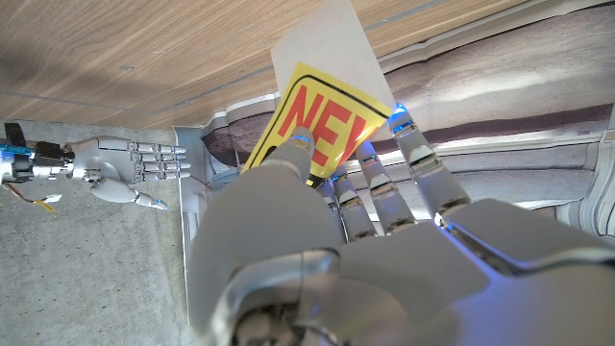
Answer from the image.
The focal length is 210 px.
Is the gap between the camera and pixel (533, 163) smaller than 40 cm? Return a boolean.
=> False
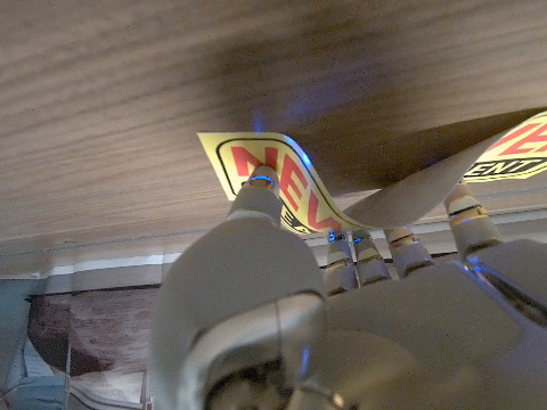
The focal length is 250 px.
Is the gap between the camera and pixel (527, 31) smaller than 4 cm? Return a boolean.
=> False
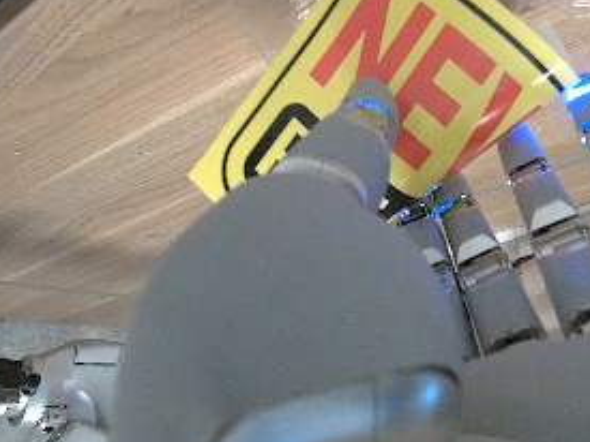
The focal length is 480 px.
Is the gap between the camera and pixel (89, 99) smaller than 20 cm? Return a boolean.
=> False
